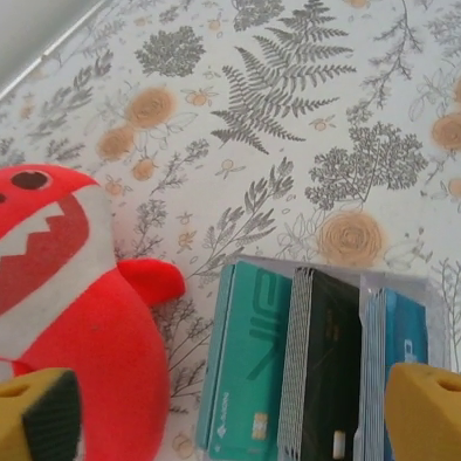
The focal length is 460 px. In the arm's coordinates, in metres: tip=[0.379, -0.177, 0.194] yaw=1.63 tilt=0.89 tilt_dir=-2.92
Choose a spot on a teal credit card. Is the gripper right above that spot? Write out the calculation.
Teal credit card: at (252, 360)
Going straight down, the gripper lands at: (290, 410)
Offset right in the picture ≈ -0.018 m
Offset up in the picture ≈ 0.022 m
Picture right, in the arm's axes = (cos(yaw), sin(yaw)) = (cos(1.63), sin(1.63)) = (-0.059, 0.998)
Picture up, in the arm's axes = (-sin(yaw), cos(yaw)) = (-0.998, -0.059)
Move = offset right × picture right + offset up × picture up = -0.018 × (-0.059, 0.998) + 0.022 × (-0.998, -0.059) = (-0.021, -0.019) m
New position = tip + move = (0.379, -0.177) + (-0.021, -0.019) = (0.358, -0.196) m
Length of the move = √((-0.021)² + (-0.019)²) = 0.028 m
Lined up (within 0.02 m)? 0.028 ≥ 0.02, so no
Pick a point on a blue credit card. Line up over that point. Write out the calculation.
Blue credit card: at (405, 314)
Going straight down, the gripper lands at: (290, 410)
Offset right in the picture ≈ 0.060 m
Offset up in the picture ≈ 0.045 m
Picture right, in the arm's axes = (cos(yaw), sin(yaw)) = (cos(1.63), sin(1.63)) = (-0.059, 0.998)
Picture up, in the arm's axes = (-sin(yaw), cos(yaw)) = (-0.998, -0.059)
Move = offset right × picture right + offset up × picture up = 0.060 × (-0.059, 0.998) + 0.045 × (-0.998, -0.059) = (-0.048, 0.057) m
New position = tip + move = (0.379, -0.177) + (-0.048, 0.057) = (0.331, -0.120) m
Length of the move = √((-0.048)² + 0.057²) = 0.075 m
Already lined up (within 0.02 m)? 0.075 ≥ 0.02, so no
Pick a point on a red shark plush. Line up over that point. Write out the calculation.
Red shark plush: at (14, 279)
Going straight down, the gripper lands at: (290, 410)
Offset right in the picture ≈ -0.136 m
Offset up in the picture ≈ 0.064 m
Picture right, in the arm's axes = (cos(yaw), sin(yaw)) = (cos(1.63), sin(1.63)) = (-0.059, 0.998)
Picture up, in the arm's axes = (-sin(yaw), cos(yaw)) = (-0.998, -0.059)
Move = offset right × picture right + offset up × picture up = -0.136 × (-0.059, 0.998) + 0.064 × (-0.998, -0.059) = (-0.056, -0.140) m
New position = tip + move = (0.379, -0.177) + (-0.056, -0.140) = (0.323, -0.317) m
Length of the move = √((-0.056)² + (-0.140)²) = 0.151 m
Already lined up (within 0.02 m)? 0.151 ≥ 0.02, so no
